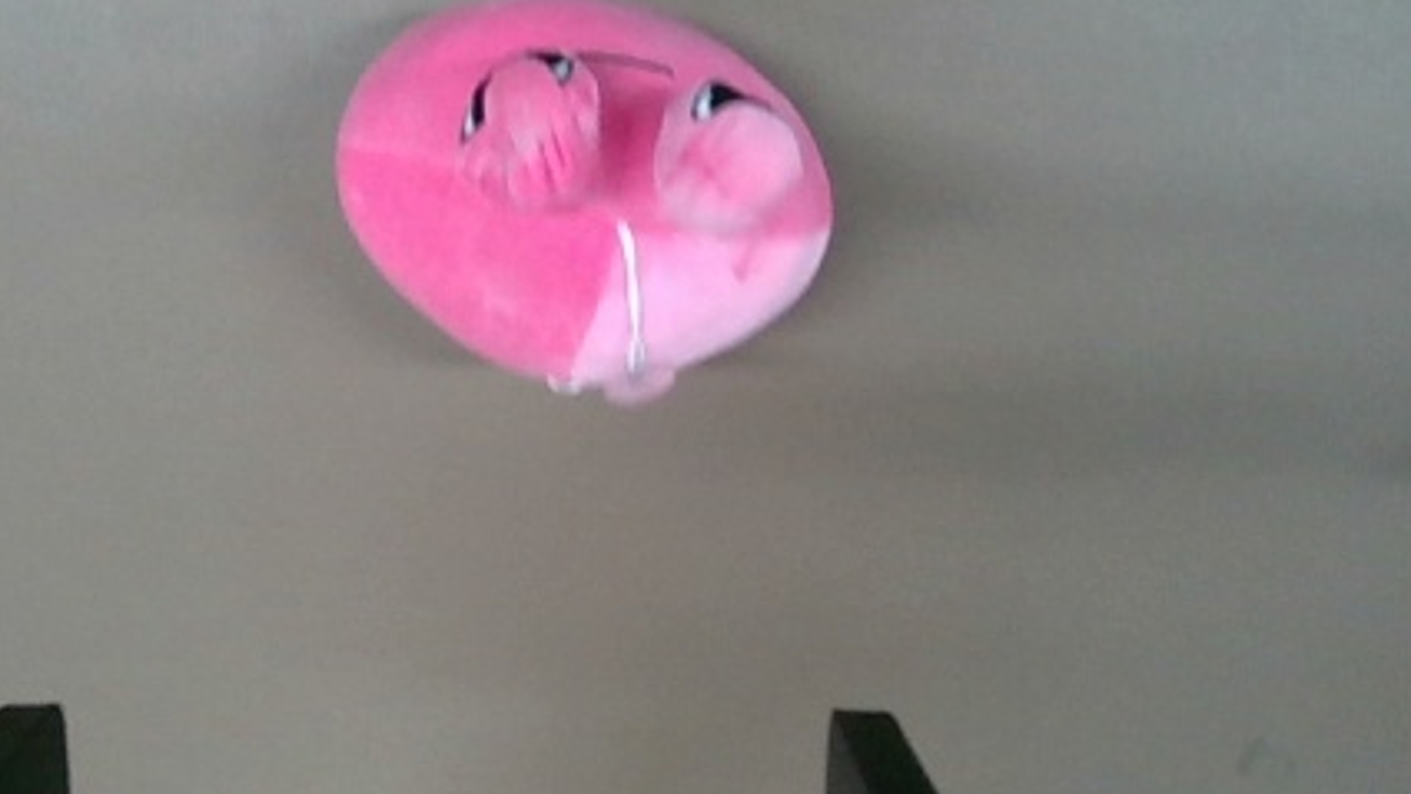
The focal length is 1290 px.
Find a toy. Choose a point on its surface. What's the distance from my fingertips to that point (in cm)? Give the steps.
Where the fingertips would meet: at (447, 787), depth ≈ 16.4 cm
Toy: at (579, 184), depth ≈ 42.4 cm
Forward = object depth - fingertip depth = 42.4 - 16.4 = 26.0 cm
Right of the fingertips ≈ 2.7 cm
Down from the fingertips ≈ -10.0 cm
Total distance = √(forward² + right² + down²) = √(26.0² + 2.7² + (-10.0)²) = 28.0 cm
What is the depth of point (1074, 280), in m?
0.57
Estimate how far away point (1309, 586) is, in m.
0.59
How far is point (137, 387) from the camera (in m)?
0.59
